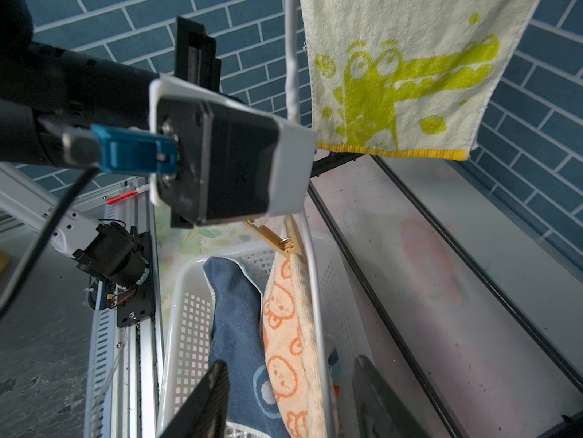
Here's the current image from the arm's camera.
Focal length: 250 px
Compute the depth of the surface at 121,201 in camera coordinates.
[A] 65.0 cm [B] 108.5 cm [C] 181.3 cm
[A] 65.0 cm
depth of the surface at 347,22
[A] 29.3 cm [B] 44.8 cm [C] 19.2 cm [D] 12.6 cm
[A] 29.3 cm
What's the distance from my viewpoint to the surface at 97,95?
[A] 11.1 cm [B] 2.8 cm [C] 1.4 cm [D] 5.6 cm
[A] 11.1 cm
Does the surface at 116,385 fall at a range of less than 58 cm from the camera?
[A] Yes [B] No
[A] Yes
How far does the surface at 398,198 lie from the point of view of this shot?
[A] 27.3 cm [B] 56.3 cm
[B] 56.3 cm
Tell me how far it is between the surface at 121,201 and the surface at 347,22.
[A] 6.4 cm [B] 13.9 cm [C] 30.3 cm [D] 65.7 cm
[D] 65.7 cm
